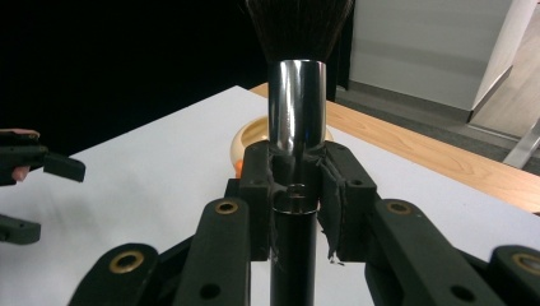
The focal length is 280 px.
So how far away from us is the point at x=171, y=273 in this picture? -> 2.6 in
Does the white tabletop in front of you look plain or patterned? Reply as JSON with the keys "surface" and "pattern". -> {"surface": "white tabletop", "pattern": "plain"}
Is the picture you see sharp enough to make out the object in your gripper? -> Yes, it's reasonably sharp.
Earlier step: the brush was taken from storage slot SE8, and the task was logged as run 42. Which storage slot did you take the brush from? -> Slot SE8
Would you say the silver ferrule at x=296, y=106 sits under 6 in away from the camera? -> Yes
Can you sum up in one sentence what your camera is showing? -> A black gripper is holding a brush with dark bristles and a shiny metal collar upright over a white table, with a cream-coloured round container behind it.
